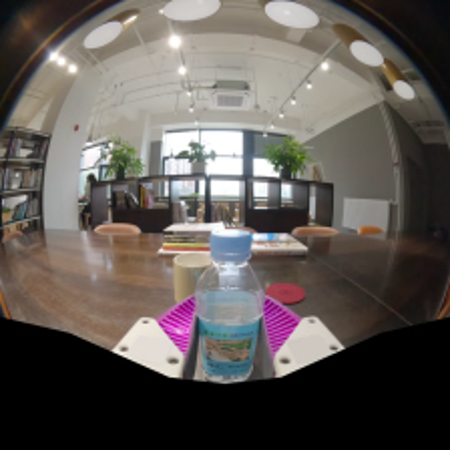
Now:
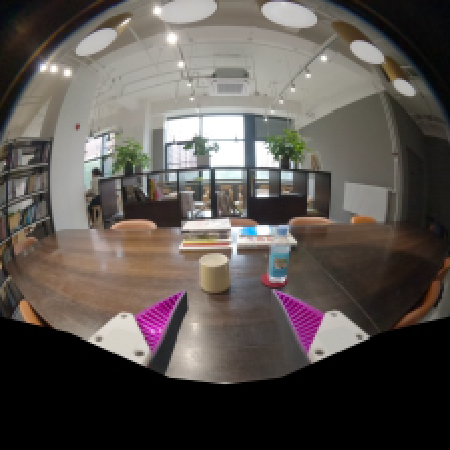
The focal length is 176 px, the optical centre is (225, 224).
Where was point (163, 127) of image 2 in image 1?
[162, 140]
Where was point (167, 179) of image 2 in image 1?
[163, 193]
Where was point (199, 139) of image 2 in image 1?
[197, 146]
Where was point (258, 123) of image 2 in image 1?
[256, 140]
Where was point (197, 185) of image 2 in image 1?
[193, 201]
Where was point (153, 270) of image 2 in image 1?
[119, 274]
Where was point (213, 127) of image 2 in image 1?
[212, 143]
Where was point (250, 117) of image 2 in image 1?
[248, 134]
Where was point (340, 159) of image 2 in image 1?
[339, 175]
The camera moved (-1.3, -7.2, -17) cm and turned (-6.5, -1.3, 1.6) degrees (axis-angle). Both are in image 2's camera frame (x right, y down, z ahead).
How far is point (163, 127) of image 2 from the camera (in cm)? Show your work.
In image 1: (162, 140)
Lens distortion: too large to triangulate
Estimated depth ≈ 576.8 cm
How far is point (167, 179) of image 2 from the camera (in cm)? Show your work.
In image 1: (163, 193)
Lens distortion: small
With the camera's turn undone = (163, 193) rotated by (6.5, 1.3, -1.6) degrees = (165, 174)
Parallax in y = 174 − 179 = -5 px, too small to triangulate
Estimated depth ≈ 618.6 cm
